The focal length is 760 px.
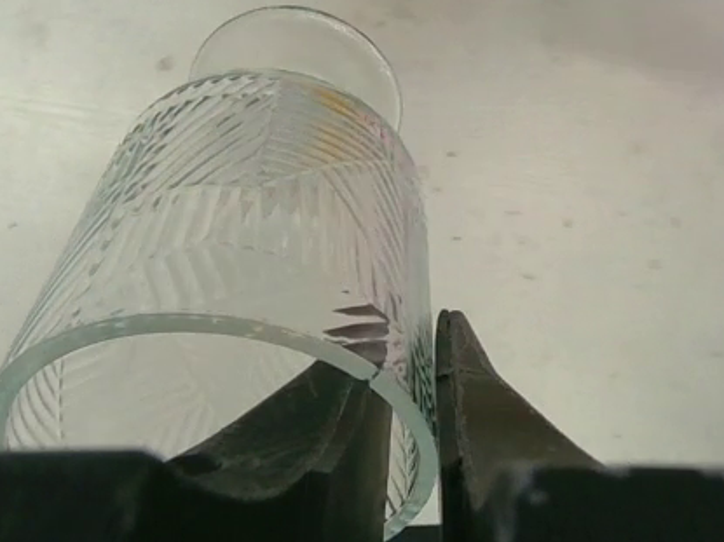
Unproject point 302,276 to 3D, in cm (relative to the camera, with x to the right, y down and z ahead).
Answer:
(-0.9, 0.1, 11.5)

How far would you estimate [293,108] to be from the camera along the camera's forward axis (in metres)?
0.147

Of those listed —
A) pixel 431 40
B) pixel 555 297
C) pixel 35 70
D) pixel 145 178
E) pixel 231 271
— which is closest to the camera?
pixel 231 271

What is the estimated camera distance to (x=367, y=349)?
111mm

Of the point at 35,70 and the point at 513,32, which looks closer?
the point at 35,70

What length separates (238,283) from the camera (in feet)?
0.364

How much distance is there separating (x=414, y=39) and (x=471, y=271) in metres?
0.142

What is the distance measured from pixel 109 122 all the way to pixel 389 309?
303mm

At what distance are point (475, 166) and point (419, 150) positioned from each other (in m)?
0.038

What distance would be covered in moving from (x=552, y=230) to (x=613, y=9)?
154 mm

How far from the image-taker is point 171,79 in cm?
39.2

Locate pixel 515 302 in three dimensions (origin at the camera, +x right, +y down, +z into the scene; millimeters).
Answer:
(97, 20, 468)

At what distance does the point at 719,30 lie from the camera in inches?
20.05

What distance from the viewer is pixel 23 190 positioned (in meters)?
0.374

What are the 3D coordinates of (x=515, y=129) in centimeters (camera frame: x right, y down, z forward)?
(9.6, -8.8, 46.0)

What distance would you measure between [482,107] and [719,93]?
7.71 inches

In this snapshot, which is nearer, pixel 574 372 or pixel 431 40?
pixel 431 40

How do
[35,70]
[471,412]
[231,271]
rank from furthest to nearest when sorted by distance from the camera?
[35,70]
[231,271]
[471,412]

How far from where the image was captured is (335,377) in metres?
0.106

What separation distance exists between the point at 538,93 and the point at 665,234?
13.9 centimetres

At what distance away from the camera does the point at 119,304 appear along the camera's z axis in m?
0.110

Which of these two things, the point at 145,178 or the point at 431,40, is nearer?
the point at 145,178

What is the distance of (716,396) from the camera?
0.530 meters
